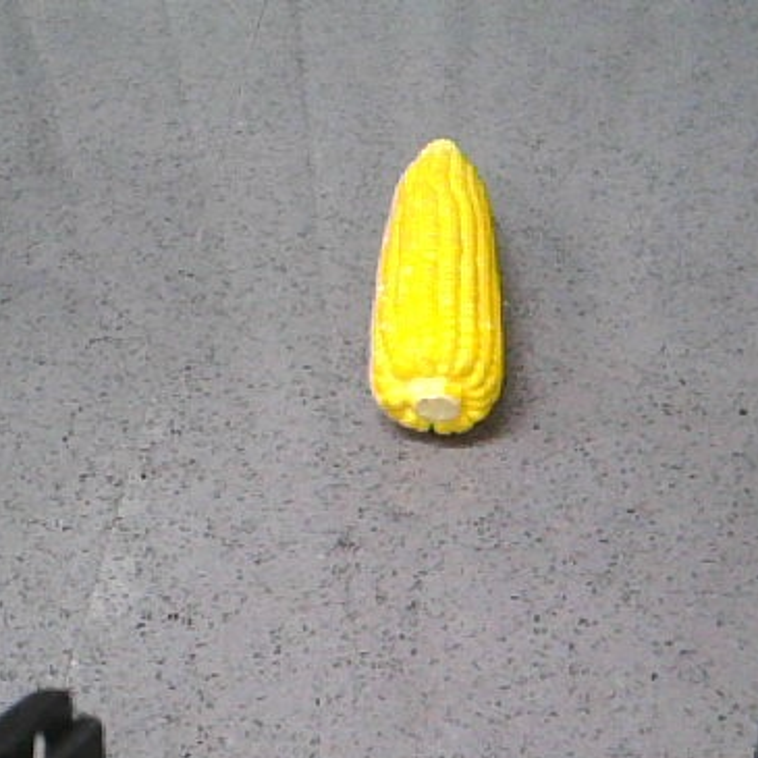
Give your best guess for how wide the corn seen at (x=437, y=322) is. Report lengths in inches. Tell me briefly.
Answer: From the image, the width of the corn seen at (x=437, y=322) is estimated at 1.9 inches.
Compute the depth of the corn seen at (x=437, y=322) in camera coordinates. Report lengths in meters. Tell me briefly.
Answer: The depth of the corn seen at (x=437, y=322) is 0.378 meters.
